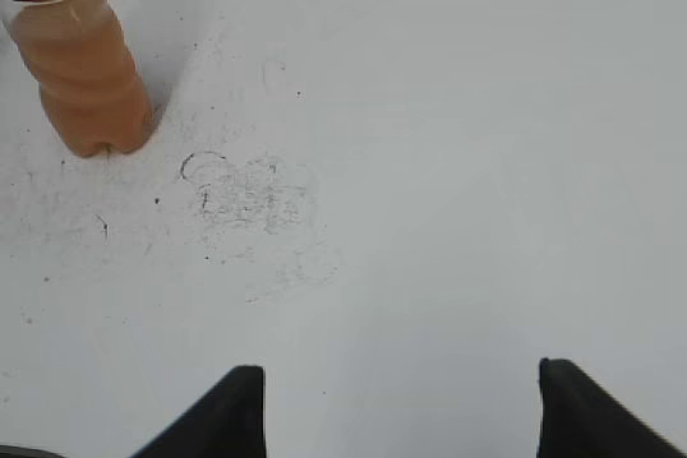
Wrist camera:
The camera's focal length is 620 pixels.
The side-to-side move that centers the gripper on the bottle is 0.173 m to the left.
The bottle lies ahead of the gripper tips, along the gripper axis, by 0.265 m.
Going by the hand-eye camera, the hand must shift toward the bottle up.
